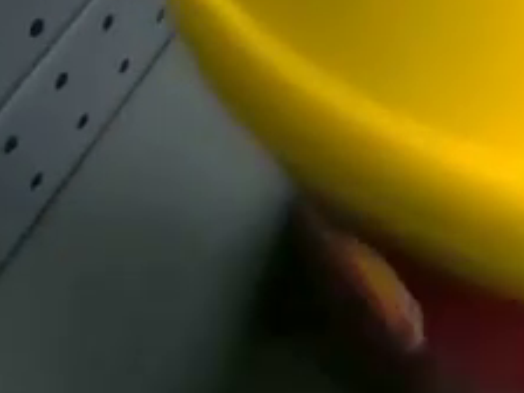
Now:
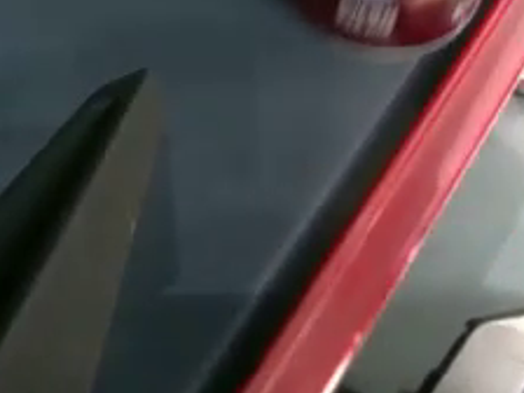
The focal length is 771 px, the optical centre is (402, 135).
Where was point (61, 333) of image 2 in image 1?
on the gripper
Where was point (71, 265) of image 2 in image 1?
on the gripper
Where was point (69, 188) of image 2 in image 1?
on the gripper
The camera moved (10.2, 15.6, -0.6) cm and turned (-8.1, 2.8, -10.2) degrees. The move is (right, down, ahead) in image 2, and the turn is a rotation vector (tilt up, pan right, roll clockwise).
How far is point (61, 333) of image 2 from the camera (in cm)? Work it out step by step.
Match in image 1: it moves with the camera, so can't triangulate
Depth by eye ≈ 8.9 cm
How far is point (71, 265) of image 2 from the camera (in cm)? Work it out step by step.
Match in image 1: it moves with the camera, so can't triangulate
Depth by eye ≈ 9.1 cm
